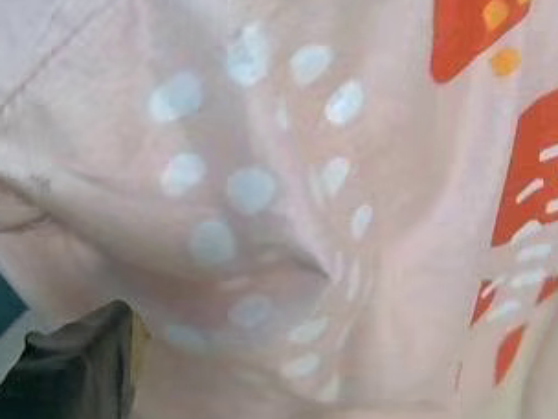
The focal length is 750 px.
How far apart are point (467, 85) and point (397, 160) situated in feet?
0.123

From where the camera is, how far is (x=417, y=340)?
221 millimetres

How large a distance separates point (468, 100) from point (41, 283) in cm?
12.5

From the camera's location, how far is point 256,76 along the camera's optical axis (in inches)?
5.80

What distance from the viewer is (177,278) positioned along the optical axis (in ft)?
0.544

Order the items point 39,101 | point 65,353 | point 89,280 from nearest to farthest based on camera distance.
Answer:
point 65,353
point 39,101
point 89,280

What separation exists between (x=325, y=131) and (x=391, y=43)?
0.031 m

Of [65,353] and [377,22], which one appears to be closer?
[65,353]

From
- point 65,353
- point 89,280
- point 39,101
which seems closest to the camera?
point 65,353

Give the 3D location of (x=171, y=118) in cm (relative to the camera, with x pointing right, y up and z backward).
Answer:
(-2.1, 1.7, -14.9)

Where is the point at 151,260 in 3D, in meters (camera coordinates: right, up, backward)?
(-0.027, -0.011, -0.162)

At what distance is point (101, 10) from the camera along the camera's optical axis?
0.466 feet

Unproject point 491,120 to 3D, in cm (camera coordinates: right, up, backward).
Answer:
(6.1, 2.5, -21.8)

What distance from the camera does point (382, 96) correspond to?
183mm

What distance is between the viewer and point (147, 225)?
154 mm

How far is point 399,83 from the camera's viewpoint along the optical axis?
188 mm

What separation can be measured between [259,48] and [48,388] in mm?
86

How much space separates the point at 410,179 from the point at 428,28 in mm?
39

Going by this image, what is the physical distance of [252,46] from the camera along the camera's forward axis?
147 mm

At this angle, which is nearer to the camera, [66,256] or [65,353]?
[65,353]

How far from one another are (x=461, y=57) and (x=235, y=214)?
9.2 cm

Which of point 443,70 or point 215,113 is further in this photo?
point 443,70

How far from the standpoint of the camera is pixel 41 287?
0.171 metres
